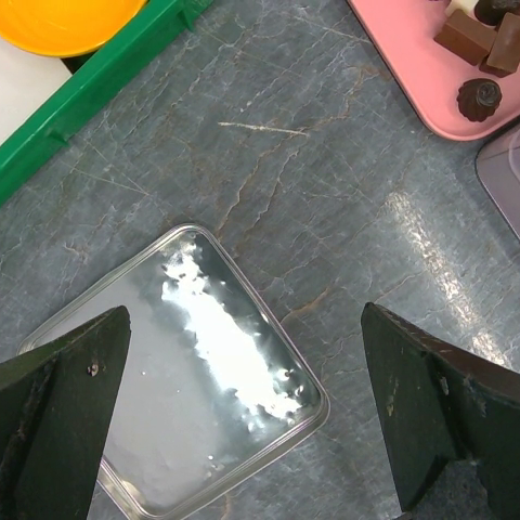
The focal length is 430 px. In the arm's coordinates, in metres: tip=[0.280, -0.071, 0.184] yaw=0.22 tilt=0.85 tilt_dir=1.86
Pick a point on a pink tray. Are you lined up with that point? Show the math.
Pink tray: at (401, 26)
Going straight down, the gripper lands at: (266, 279)
Gap right in the picture: about 0.099 m
Gap up in the picture: about 0.182 m
Picture right, in the arm's axes = (cos(yaw), sin(yaw)) = (cos(0.22), sin(0.22)) = (0.976, 0.218)
Picture up, in the arm's axes = (-sin(yaw), cos(yaw)) = (-0.218, 0.976)
Move = gap right * picture right + gap up * picture up = 0.099 * (0.976, 0.218) + 0.182 * (-0.218, 0.976) = (0.057, 0.199) m
Target = tip + move = (0.280, -0.071) + (0.057, 0.199) = (0.337, 0.128) m
Length of the move = sqrt(0.057^2 + 0.199^2) = 0.207 m
Lined up (within 0.02 m)? 0.207 >= 0.02, so no
